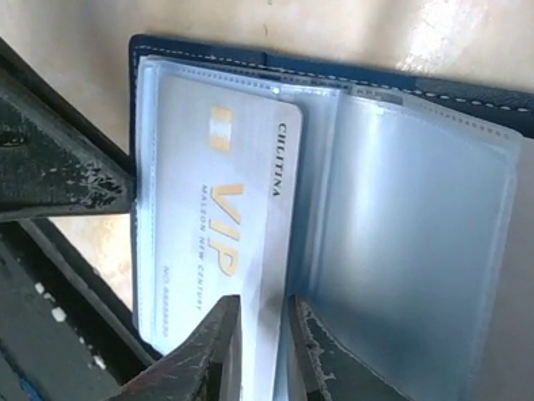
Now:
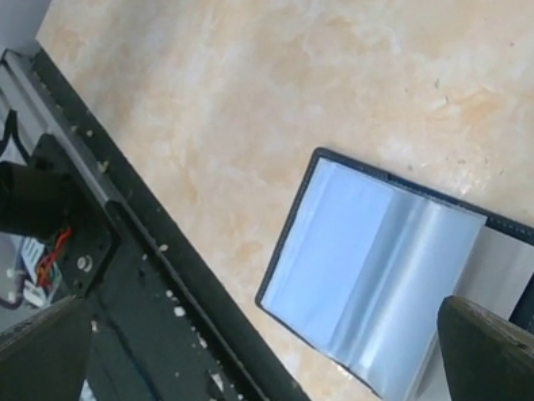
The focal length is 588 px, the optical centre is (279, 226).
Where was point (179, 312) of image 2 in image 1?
[59, 315]
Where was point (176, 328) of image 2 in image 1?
[65, 338]
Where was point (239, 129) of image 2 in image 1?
out of view
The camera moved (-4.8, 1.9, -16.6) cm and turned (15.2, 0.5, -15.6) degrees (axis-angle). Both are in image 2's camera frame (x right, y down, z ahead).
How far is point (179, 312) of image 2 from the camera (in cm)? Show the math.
Same point in image 1: (59, 315)
Lens distortion: small
Without the rotation = (59, 315) rotated by (-15.2, -0.5, 15.6) degrees = (0, 413)
Disparity in x = 0 - 179 = -179 px
Pixels from centre = 0 - 279 = -279 px
Depth = (focal length · move right - pixels from centre · move ahead) / disparity = (588 · (-4.8) - (-279) · (-16.6)) / (-179) = (-2822.4 - 4631.4) / (-179) = -7453.8 / (-179) = 41.6 cm
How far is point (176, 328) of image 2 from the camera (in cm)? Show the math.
Same point in image 1: (65, 338)
Lens distortion: small
Without the rotation = (65, 338) rotated by (-15.2, -0.5, 15.6) degrees = (-4, 440)
Disparity in x = -4 - 176 = -180 px
Pixels from centre = -4 - 279 = -283 px
Depth = (focal length · move right - pixels from centre · move ahead) / disparity = (588 · (-4.8) - (-283) · (-16.6)) / (-180) = (-2822.4 - 4697.8) / (-180) = -7520.2 / (-180) = 41.8 cm
